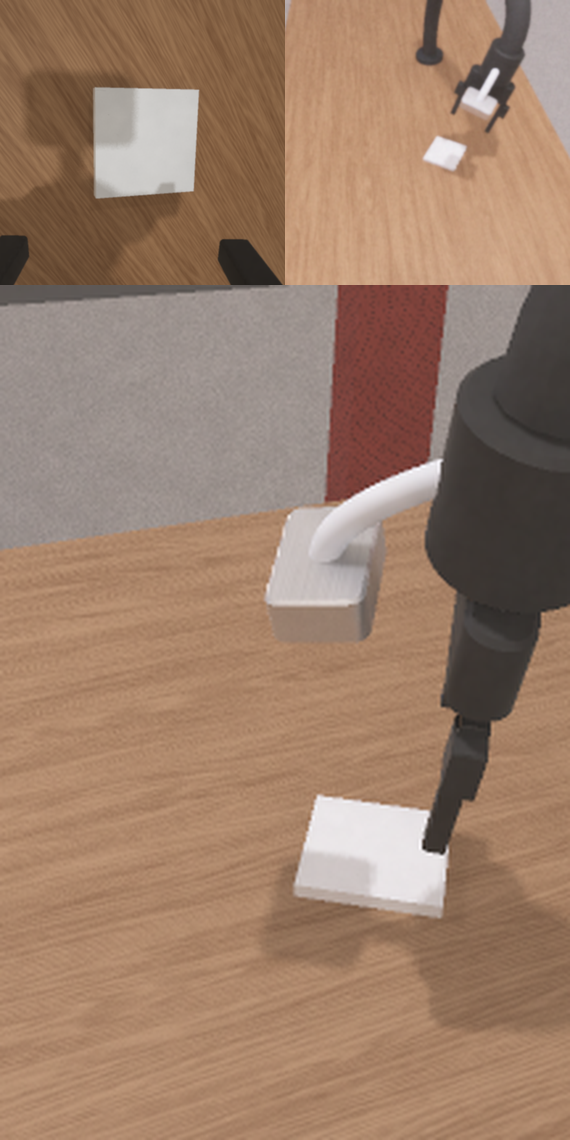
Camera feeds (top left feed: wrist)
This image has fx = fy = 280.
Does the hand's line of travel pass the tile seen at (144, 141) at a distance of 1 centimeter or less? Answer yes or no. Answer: no
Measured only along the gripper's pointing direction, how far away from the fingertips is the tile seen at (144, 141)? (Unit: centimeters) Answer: 10.5 centimeters
